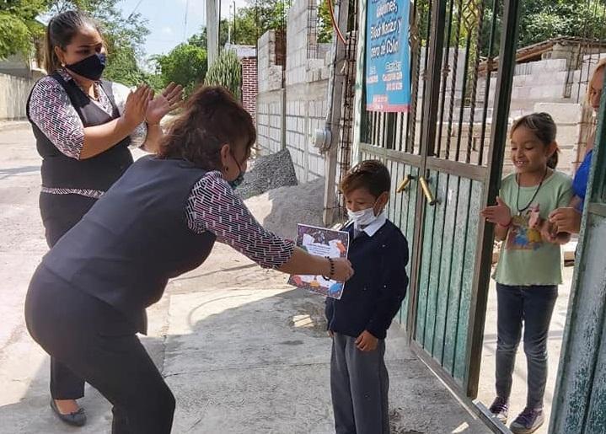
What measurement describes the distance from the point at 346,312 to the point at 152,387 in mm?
818

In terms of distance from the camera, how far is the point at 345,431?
7.89ft

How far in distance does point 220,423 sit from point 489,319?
2.32m

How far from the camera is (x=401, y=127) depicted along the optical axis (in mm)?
3578

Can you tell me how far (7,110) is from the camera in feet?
99.2

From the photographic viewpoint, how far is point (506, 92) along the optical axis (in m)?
2.39

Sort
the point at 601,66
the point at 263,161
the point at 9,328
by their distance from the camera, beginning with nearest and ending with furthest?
the point at 601,66, the point at 9,328, the point at 263,161

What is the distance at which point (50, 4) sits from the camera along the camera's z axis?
30750 mm

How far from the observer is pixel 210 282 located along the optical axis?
5195mm

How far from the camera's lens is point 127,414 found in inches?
69.7

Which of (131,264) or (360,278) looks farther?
(360,278)

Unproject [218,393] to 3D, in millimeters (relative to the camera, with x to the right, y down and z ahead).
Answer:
(-471, 990, 2979)

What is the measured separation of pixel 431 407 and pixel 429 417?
99 millimetres

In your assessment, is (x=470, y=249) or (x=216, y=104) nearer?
(x=216, y=104)

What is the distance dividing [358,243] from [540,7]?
72.7 feet

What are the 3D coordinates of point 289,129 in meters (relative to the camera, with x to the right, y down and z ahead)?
(-0.25, -1.64, 9.95)

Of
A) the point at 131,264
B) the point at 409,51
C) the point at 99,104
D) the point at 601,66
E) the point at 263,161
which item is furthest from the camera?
the point at 263,161

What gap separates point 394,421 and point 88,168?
1.96m

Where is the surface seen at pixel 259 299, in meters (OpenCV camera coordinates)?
(-0.37, 0.70, 4.48)

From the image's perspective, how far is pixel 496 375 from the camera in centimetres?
272

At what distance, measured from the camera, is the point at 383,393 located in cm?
221

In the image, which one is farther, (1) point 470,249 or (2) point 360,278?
(1) point 470,249

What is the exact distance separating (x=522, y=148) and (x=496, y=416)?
1.33 m
